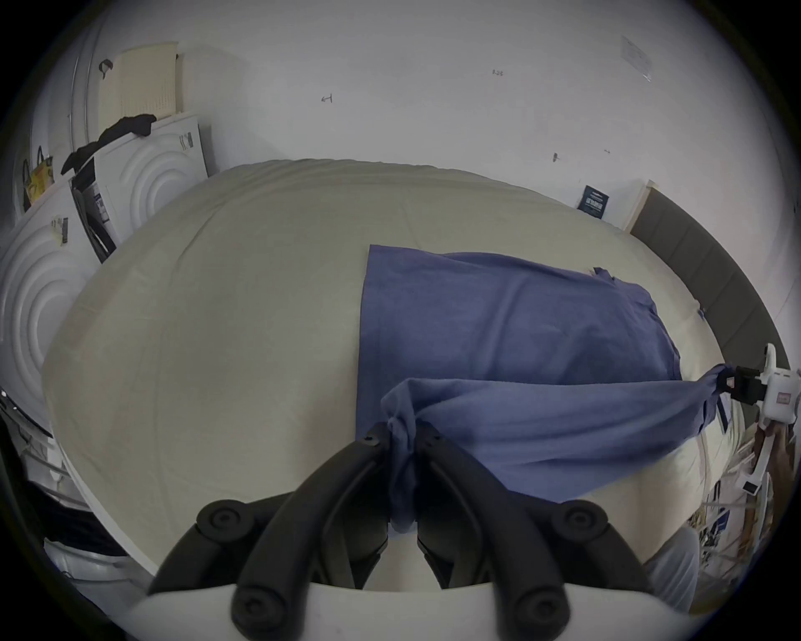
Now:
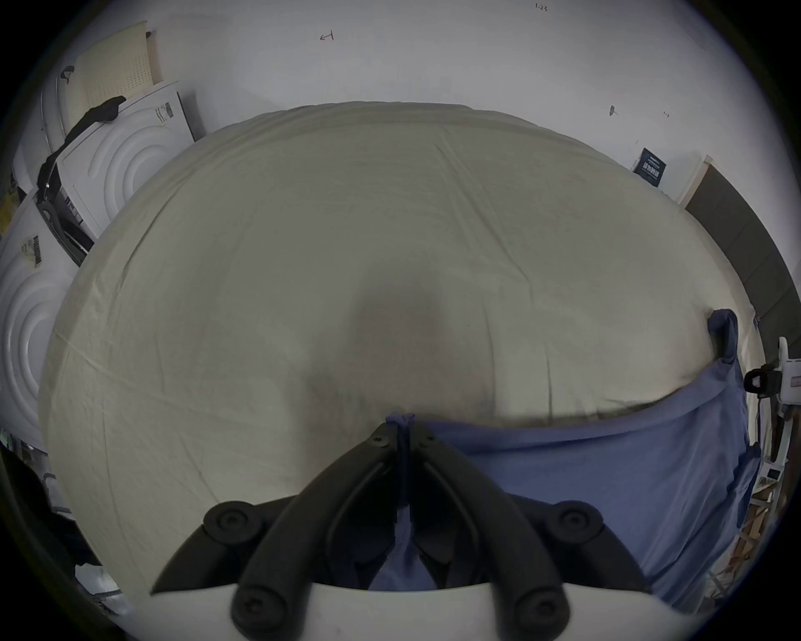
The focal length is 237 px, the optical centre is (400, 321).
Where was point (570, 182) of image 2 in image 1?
[490, 223]
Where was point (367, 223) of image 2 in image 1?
[357, 249]
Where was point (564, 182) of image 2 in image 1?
[485, 224]
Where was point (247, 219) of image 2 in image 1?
[285, 242]
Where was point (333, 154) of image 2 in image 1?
[334, 208]
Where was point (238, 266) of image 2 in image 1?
[285, 265]
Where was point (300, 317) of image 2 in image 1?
[325, 287]
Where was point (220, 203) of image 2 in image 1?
[260, 230]
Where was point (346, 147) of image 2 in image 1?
[342, 203]
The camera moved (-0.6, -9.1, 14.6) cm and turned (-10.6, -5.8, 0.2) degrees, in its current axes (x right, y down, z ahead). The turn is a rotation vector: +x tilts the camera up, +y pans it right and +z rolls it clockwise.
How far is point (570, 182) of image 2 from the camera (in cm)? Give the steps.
Match in image 1: (490, 223)
Lens distortion: too large to triangulate
Estimated depth ≈ 24.2 cm
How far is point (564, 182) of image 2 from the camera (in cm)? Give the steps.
Match in image 1: (485, 224)
Lens distortion: too large to triangulate
Estimated depth ≈ 23.7 cm
